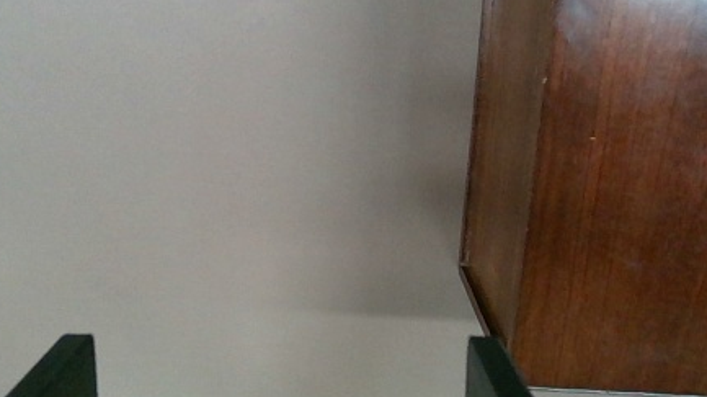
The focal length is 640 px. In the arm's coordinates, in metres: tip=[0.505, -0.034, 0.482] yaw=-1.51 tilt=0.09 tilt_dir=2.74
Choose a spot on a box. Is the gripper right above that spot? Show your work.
Box: at (673, 141)
Spot straight below the gripper: (330, 109)
Gap right in the picture ≈ 0.239 m
Gap up in the picture ≈ 0.005 m, after correcting for the viewing angle (in raw pixels, the point is below the landing spot)
Picture right, in the arm's axes = (cos(yaw), sin(yaw)) = (cos(-1.51), sin(-1.51)) = (0.061, -0.998)
Picture up, in the arm's axes = (-sin(yaw), cos(yaw)) = (0.998, 0.061)
Move = gap right * picture right + gap up * picture up = 0.239 * (0.061, -0.998) + 0.005 * (0.998, 0.061) = (0.020, -0.238) m
Target = tip + move = (0.505, -0.034) + (0.020, -0.238) = (0.525, -0.272) m
Distance to move = sqrt(0.020^2 + (-0.238)^2) = 0.239 m
Lined up (within 0.02 m)? 0.239 >= 0.02, so no
